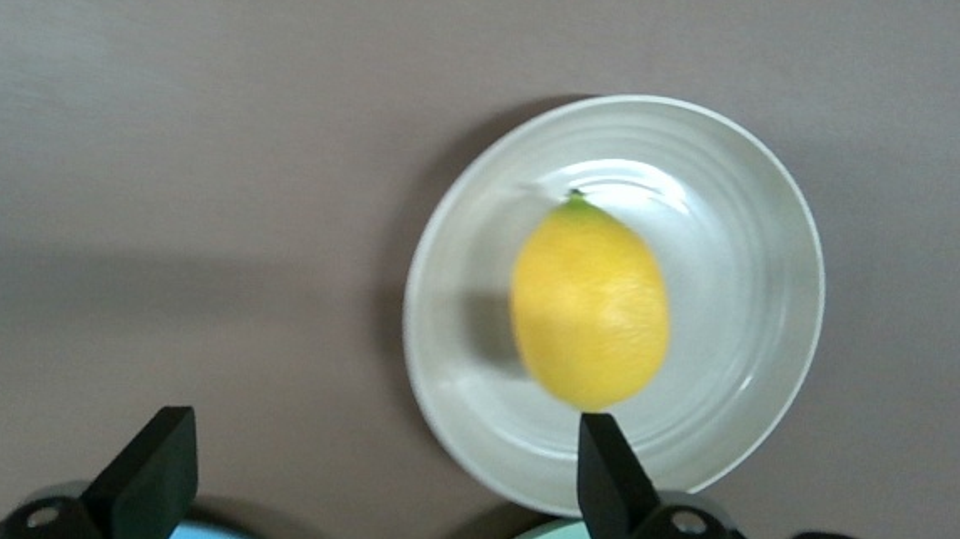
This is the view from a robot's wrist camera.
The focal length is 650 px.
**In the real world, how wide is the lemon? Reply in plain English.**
roughly 7.1cm

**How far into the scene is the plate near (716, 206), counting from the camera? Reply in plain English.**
Somewhere near 29.8cm.

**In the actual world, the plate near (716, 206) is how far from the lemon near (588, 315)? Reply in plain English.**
About 9.9cm.

